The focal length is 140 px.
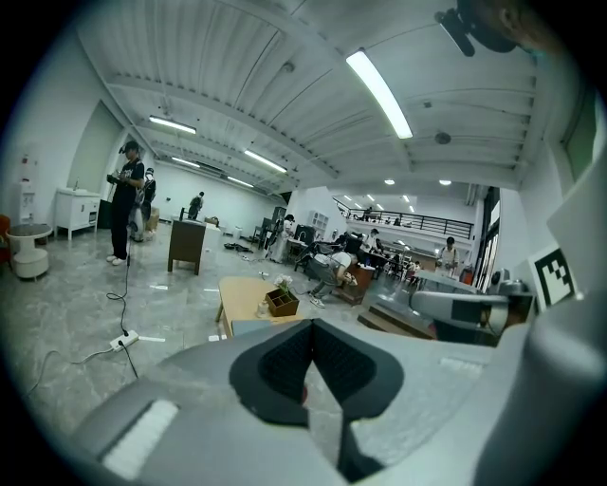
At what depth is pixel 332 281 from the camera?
83.91 inches

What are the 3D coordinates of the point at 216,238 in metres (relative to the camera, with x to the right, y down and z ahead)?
(-2.180, -0.163, 3.140)

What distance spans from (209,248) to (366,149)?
396.2cm

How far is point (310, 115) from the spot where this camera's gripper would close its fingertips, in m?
2.624

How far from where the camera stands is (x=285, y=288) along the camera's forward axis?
96.8cm

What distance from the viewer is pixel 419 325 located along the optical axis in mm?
1619

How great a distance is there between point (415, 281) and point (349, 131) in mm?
5433

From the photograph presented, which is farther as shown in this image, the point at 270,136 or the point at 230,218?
the point at 230,218

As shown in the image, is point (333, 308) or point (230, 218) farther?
point (230, 218)

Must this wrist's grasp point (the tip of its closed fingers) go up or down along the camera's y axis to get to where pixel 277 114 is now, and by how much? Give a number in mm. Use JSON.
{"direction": "up", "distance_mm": 2211}

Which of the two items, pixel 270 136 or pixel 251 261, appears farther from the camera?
pixel 251 261

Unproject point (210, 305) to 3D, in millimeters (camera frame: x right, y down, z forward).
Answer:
(-1040, 645, 1308)

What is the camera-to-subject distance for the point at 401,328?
164.8 centimetres

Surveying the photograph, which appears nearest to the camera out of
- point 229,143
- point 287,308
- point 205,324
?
point 287,308

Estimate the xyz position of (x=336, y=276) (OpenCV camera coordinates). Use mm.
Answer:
(448, 476, 2124)

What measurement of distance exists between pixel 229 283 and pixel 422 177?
124.38 inches

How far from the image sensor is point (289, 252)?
431.1cm

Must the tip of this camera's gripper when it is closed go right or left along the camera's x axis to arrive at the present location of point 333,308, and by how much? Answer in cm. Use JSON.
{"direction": "right", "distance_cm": 41.0}

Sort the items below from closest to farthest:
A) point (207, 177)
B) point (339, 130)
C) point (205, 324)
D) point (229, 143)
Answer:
1. point (205, 324)
2. point (339, 130)
3. point (229, 143)
4. point (207, 177)

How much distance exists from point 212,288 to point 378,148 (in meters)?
3.369

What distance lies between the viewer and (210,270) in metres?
2.148

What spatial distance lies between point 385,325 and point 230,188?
6.054 metres

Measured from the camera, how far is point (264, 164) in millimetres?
3910

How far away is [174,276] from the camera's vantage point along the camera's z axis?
1.493 m

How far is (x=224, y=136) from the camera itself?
2670mm

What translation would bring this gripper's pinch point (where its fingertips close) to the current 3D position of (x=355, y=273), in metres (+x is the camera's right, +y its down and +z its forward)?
(0.852, 0.452, 2.336)

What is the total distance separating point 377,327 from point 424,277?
144.3cm
